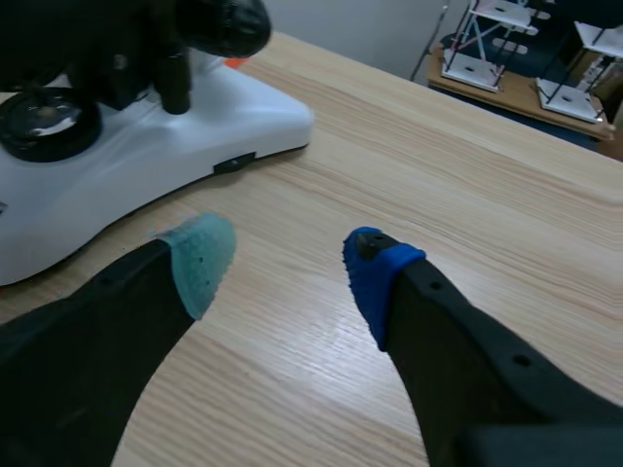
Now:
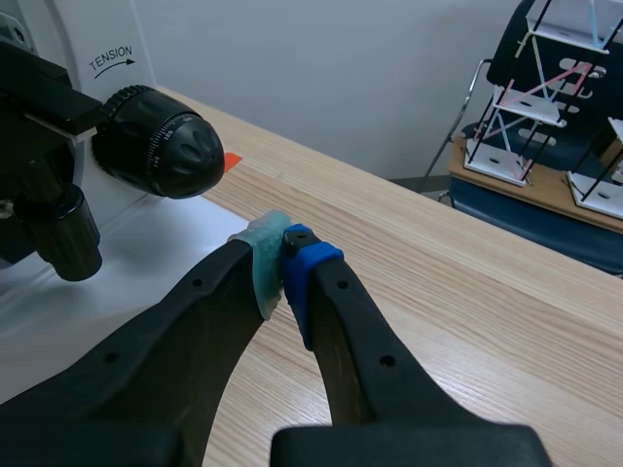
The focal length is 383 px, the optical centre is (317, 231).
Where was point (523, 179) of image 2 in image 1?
[495, 85]
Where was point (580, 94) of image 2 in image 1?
[549, 1]
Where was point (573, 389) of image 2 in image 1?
[522, 207]
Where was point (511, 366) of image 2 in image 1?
[479, 194]
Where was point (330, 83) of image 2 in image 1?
out of view
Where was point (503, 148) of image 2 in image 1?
[478, 57]
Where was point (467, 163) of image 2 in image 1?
[444, 72]
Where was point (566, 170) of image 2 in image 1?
[534, 77]
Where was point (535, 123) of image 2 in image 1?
[508, 30]
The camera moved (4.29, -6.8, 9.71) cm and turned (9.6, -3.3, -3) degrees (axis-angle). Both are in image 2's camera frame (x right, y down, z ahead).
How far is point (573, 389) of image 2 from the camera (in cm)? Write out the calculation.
Same point in image 1: (522, 207)
Lens distortion: small
Without the rotation = (522, 207) rotated by (-9.6, 3.3, 3) degrees = (552, 283)
Parallax in y = 283 - 389 = -106 px
Pixels from centre = 283 - 231 = 52 px
Depth = (focal length · move down - pixels from centre · move ahead) / parallax = (383 · (-6.8) - 52 · 9.71) / (-106) = (-2604.4 - 504.92) / (-106) = -3109.32 / (-106) = 29.3 cm
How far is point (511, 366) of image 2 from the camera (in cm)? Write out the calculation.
Same point in image 1: (479, 194)
Lens distortion: small
Without the rotation = (479, 194) rotated by (-9.6, 3.3, 3) degrees = (506, 268)
Parallax in y = 268 - 366 = -98 px
Pixels from centre = 268 - 231 = 37 px
Depth = (focal length · move down - pixels from centre · move ahead) / parallax = (383 · (-6.8) - 37 · 9.71) / (-98) = (-2604.4 - 359.27) / (-98) = -2963.67 / (-98) = 30.2 cm
